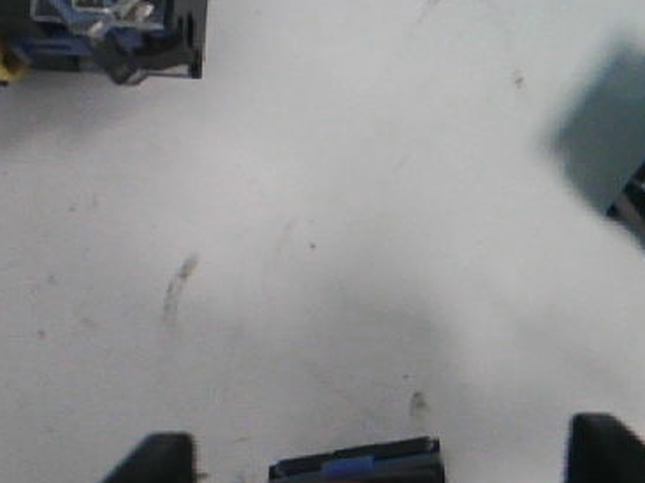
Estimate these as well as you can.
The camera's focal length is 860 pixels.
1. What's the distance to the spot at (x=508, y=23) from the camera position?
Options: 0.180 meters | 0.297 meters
0.180 meters
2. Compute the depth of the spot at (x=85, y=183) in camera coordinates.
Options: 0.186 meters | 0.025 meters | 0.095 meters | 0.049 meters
0.186 meters
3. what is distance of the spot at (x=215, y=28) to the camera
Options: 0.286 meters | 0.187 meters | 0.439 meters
0.187 meters
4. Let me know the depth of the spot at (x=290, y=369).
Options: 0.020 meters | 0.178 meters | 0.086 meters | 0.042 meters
0.178 meters
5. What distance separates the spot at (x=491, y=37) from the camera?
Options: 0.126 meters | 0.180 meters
0.180 meters
